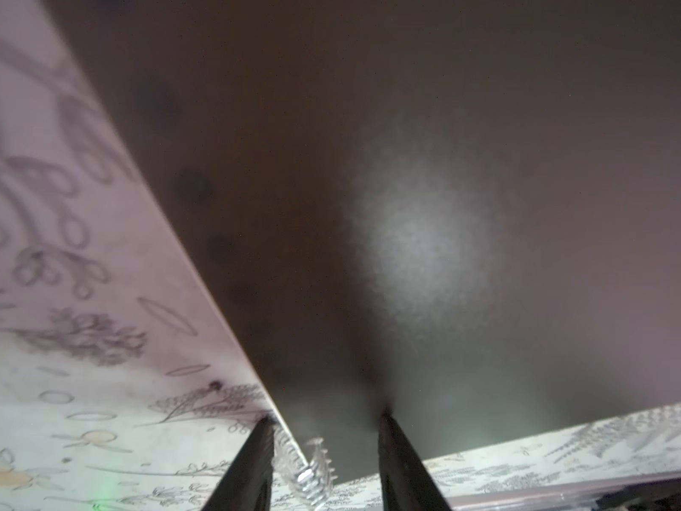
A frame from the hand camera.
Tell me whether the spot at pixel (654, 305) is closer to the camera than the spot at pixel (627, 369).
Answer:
Yes
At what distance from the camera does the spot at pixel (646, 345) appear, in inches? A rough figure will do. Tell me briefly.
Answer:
About 4in from the camera.
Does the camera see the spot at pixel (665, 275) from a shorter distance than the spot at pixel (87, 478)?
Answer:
Yes
